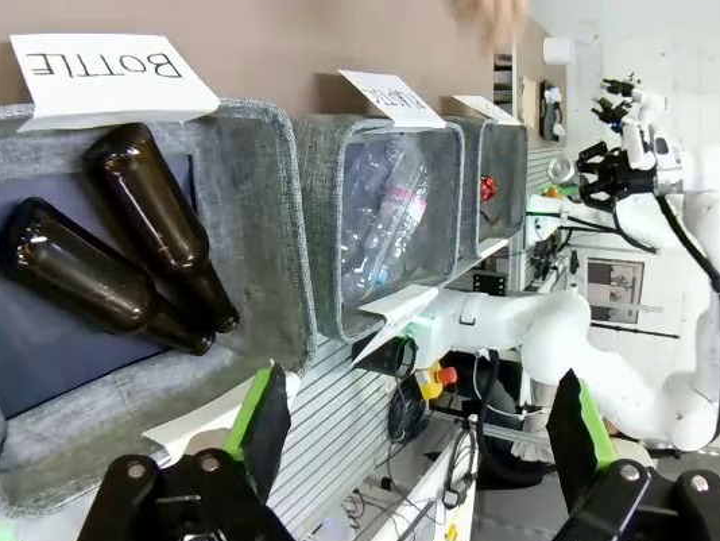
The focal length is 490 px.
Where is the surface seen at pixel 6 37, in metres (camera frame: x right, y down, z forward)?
(-0.245, -0.157, 0.244)

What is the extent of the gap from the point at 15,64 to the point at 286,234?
25.3cm

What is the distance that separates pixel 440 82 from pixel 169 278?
0.607 m

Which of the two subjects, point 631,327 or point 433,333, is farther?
point 631,327

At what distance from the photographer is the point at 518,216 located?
97.6 centimetres

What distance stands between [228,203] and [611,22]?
3.494 metres

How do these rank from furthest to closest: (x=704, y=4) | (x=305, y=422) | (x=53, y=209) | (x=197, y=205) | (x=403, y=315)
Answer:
(x=704, y=4) → (x=305, y=422) → (x=403, y=315) → (x=197, y=205) → (x=53, y=209)

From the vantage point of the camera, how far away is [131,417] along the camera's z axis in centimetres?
34.2

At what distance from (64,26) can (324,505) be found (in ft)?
3.012

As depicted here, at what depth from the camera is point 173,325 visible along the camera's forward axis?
0.362m

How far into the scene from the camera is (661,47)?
2687 millimetres

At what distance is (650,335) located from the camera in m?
3.190

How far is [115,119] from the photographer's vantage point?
10.56 inches

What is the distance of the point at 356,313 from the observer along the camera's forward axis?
22.34 inches

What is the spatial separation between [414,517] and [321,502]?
9.85 inches

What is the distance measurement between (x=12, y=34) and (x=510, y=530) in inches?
150.50

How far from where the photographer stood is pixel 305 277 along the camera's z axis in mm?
398

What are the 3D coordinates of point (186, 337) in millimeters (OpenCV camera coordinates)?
(-141, 55, 378)

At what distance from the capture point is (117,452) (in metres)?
0.306

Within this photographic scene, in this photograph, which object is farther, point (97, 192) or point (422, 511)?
point (422, 511)

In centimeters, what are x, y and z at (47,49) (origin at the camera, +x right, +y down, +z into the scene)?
(-19.8, -13.7, 24.1)

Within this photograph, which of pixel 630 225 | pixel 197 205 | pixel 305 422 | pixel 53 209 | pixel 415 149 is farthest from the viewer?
pixel 630 225

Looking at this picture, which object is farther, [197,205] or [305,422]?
[305,422]
